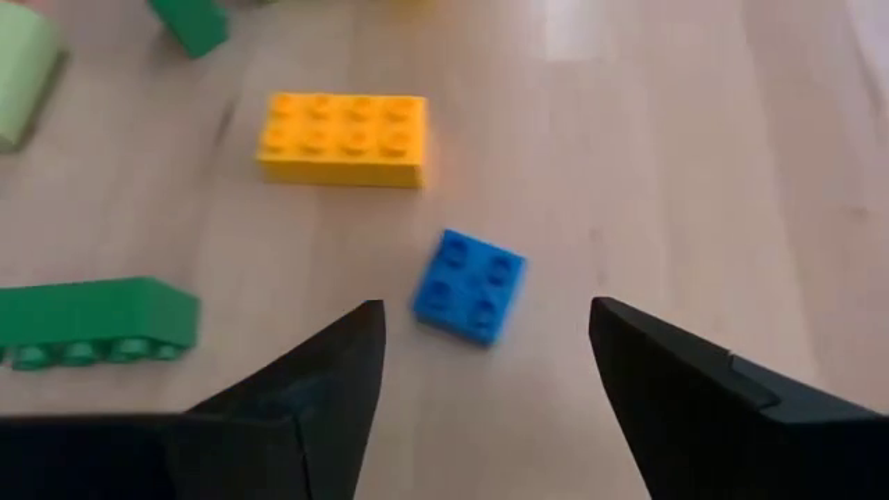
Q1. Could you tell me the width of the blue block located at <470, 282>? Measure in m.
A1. About 0.030 m.

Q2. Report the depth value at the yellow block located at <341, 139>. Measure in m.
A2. I'd say 0.173 m.

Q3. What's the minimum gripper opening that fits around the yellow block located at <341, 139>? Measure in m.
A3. I'd put it at 0.035 m.

